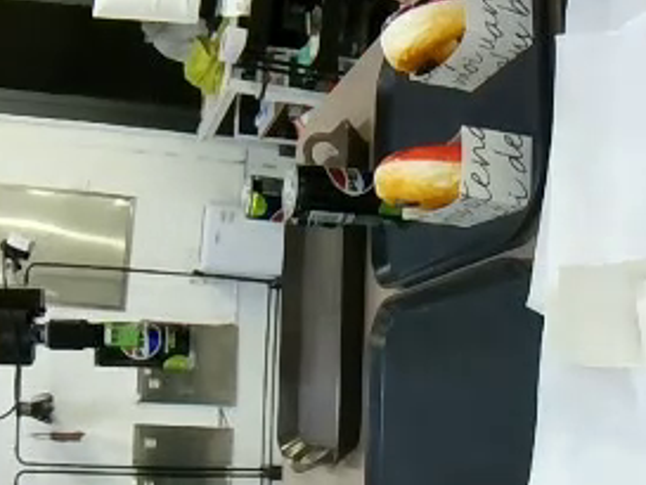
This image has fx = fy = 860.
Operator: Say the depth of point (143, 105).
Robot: Approximately 3795 mm.
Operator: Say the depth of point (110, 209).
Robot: Approximately 3676 mm.
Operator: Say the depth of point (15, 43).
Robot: Approximately 3715 mm.
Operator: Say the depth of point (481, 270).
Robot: Approximately 640 mm.
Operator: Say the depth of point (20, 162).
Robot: Approximately 3613 mm.
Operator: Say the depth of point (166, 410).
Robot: Approximately 3402 mm.
